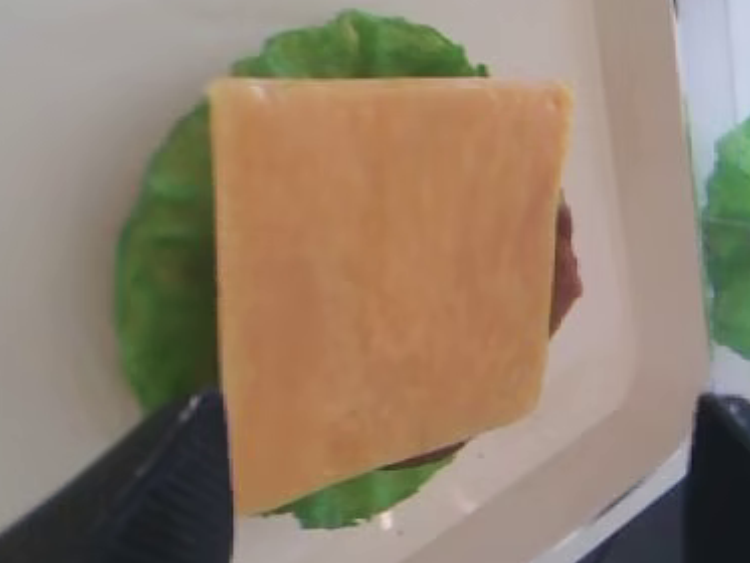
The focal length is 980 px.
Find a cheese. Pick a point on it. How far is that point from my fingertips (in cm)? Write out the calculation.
Where the fingertips would meet: at (462, 433), depth ≈ 12.1 cm
Cheese: at (387, 204), depth ≈ 20.1 cm
Forward = object depth - fingertip depth = 20.1 - 12.1 = 8.0 cm
Right of the fingertips ≈ -1.5 cm
Down from the fingertips ≈ -2.8 cm
Distance = √(forward² + right² + down²) = √(8.0² + (-1.5)² + (-2.8)²) = 8.6 cm
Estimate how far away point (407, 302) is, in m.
0.209
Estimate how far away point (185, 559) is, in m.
0.102
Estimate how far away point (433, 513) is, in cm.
29.2
